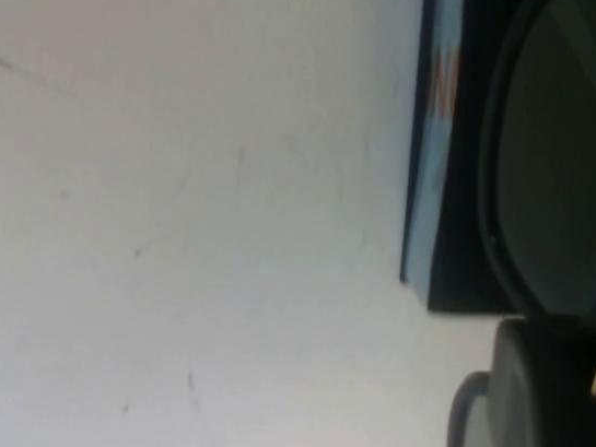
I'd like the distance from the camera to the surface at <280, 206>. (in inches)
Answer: 8.8
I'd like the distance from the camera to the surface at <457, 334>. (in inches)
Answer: 9.3
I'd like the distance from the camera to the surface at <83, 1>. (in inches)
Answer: 8.3
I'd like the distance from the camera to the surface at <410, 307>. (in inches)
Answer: 9.2
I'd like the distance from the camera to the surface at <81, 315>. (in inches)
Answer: 8.9
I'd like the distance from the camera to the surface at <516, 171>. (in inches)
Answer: 7.6
